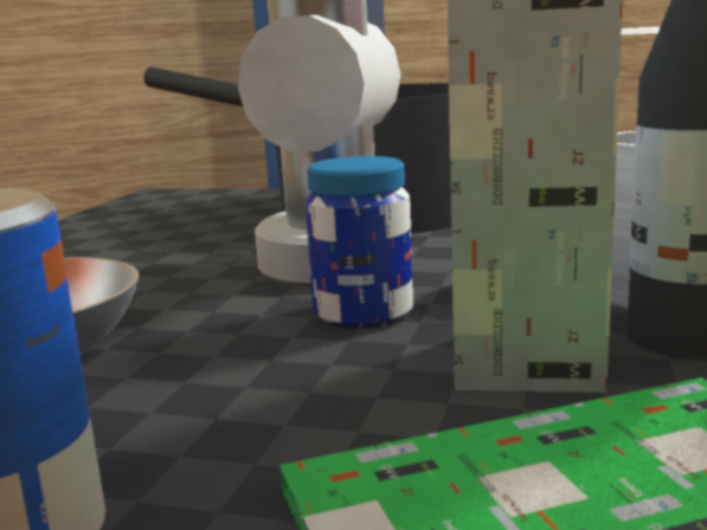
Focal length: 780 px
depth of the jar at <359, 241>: 44.2 cm
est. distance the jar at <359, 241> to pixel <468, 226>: 10.2 cm
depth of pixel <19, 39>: 243.4 cm
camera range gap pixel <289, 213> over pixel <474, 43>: 24.2 cm
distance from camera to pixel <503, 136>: 33.8 cm
